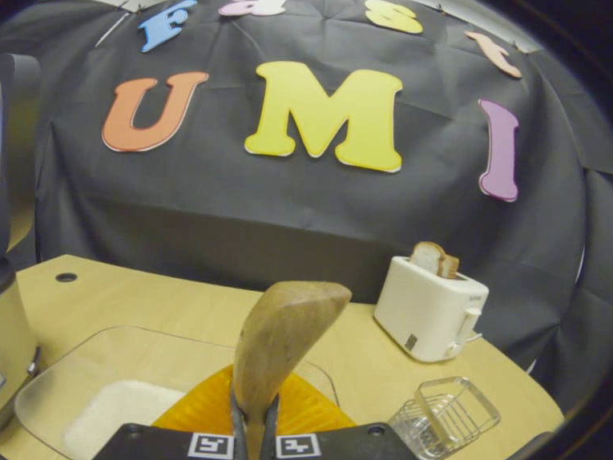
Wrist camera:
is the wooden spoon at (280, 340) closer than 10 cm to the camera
Yep
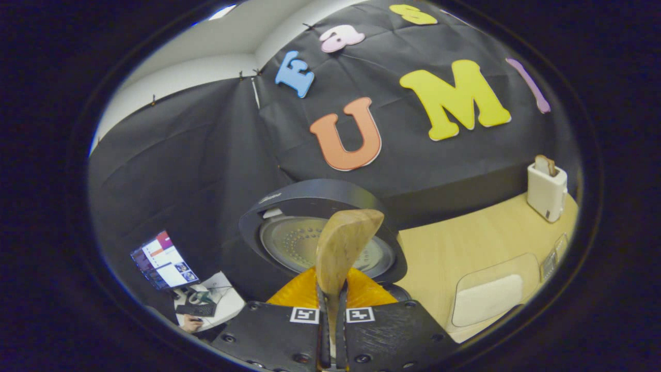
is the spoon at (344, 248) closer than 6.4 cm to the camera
Nope
